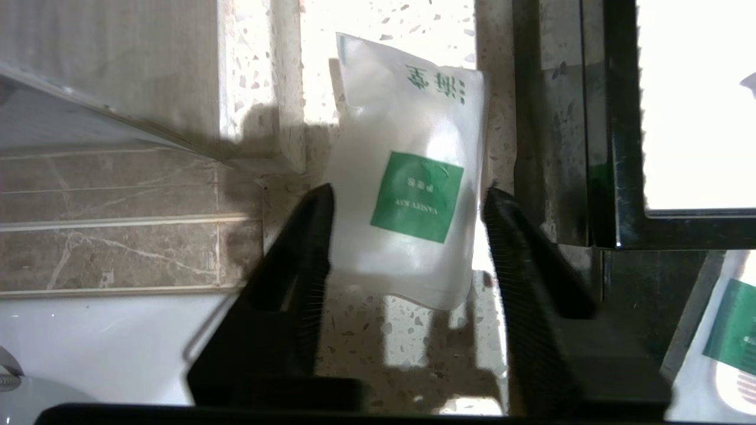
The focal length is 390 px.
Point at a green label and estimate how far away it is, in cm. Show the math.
Position in the image: (416, 204)
Edge pixels: (408, 234), (427, 159)
Apparent size = √((427 − 408)² + (234 − 159)²) = 77 px
Actual size ≈ 2.9 cm
Distance from the camera = focal length × actual size / apparent size = 390 × 2.9 / 77 = 14.7 cm
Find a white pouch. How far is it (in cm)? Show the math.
Position in the image: (403, 172)
Edge pixels: (392, 293), (413, 56)
Apparent size = √((413 − 392)² + (293 − 56)²) = 238 px
Actual size ≈ 9.1 cm
Distance from the camera = focal length × actual size / apparent size = 390 × 9.1 / 238 = 14.9 cm
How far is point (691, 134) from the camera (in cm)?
9.0
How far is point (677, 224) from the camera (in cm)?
8.8
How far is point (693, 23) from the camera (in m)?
0.094
